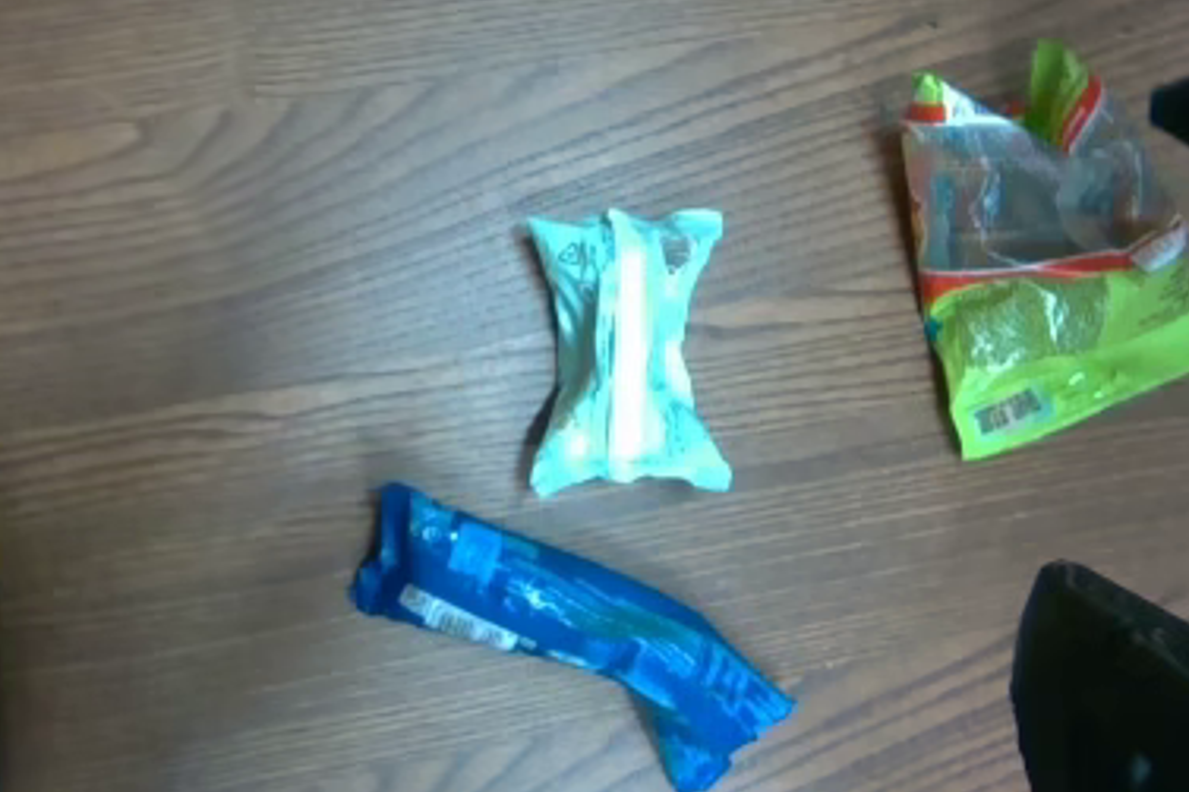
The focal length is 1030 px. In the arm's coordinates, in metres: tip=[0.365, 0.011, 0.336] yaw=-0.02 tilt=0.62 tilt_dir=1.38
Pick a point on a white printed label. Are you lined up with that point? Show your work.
White printed label: pixel (452, 620)
Going straight down, the gripper lands at: (362, 455)
Gap right in the image ~ 0.035 m
Gap up in the image ~ -0.062 m
Image right, in the arm's axes = (cos(yaw), sin(yaw)) = (cos(-0.02), sin(-0.02)) = (1.000, -0.020)
Image up, in the arm's axes = (-sin(yaw), cos(yaw)) = (0.020, 1.000)
Move = gap right * image right + gap up * image up = 0.035 * (1.000, -0.020) + (-0.062) * (0.020, 1.000) = (0.034, -0.063) m
Goal = tip + move = (0.365, 0.011) + (0.034, -0.063) = (0.399, -0.052) m
Distance to move = sqrt(0.034**2 + (-0.063)**2) = 0.072 m
Lined up (within 0.02 m)? 0.072 >= 0.02, so no
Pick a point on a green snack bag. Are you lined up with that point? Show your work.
Green snack bag: pixel (1070, 317)
Going straight down, the gripper lands at: (362, 455)
Gap right in the image ~ 0.307 m
Gap up in the image ~ 0.061 m
Image right, in the arm's axes = (cos(yaw), sin(yaw)) = (cos(-0.02), sin(-0.02)) = (1.000, -0.020)
Image up, in the arm's axes = (-sin(yaw), cos(yaw)) = (0.020, 1.000)
Move = gap right * image right + gap up * image up = 0.307 * (1.000, -0.020) + 0.061 * (0.020, 1.000) = (0.308, 0.055) m
Goal = tip + move = (0.365, 0.011) + (0.308, 0.055) = (0.673, 0.066) m
Distance to move = sqrt(0.308**2 + 0.055**2) = 0.313 m
Lined up (within 0.02 m)? 0.313 >= 0.02, so no
